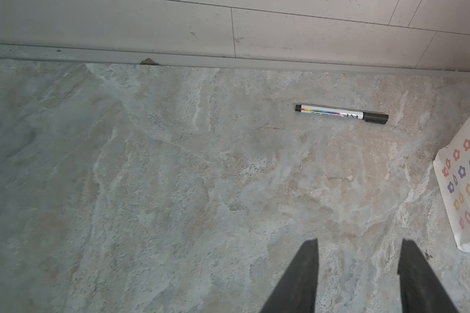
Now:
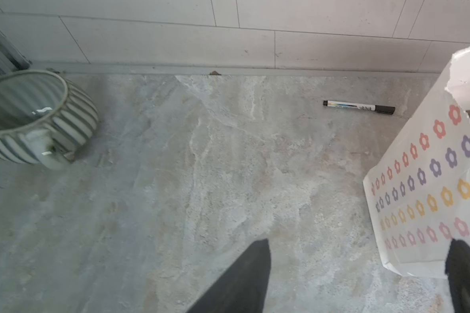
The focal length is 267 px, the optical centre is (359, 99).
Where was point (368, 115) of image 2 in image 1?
[354, 125]
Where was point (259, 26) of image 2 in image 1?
out of view
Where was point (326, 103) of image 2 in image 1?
[299, 108]
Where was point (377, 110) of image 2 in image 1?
[366, 119]
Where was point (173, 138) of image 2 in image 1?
[69, 159]
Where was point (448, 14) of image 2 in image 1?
out of view
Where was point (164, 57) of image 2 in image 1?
[75, 36]
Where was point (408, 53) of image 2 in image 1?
[406, 45]
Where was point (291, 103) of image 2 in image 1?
[251, 107]
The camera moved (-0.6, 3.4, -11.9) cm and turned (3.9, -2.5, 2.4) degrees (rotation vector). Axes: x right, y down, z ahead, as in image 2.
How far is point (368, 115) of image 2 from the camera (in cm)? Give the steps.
Same point in image 1: (354, 125)
Lens distortion: small
Corrected for the turn = (354, 125) rotated by (-3.9, 2.5, -2.4) degrees = (367, 143)
Shift in y = 143 - 115 = 28 px
Pixels from centre = 143 - 99 = 44 px
Depth = (focal length · move down - pixels from centre · move ahead) / shift = (267 · 3.4 - 44 · (-11.9)) / 28 = (907.8 - (-523.6)) / 28 = 1431.4 / 28 = 51.1 cm
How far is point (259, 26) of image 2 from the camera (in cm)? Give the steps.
Same point in image 1: out of view, so can't triangulate
Estimated depth ≈ 49.3 cm
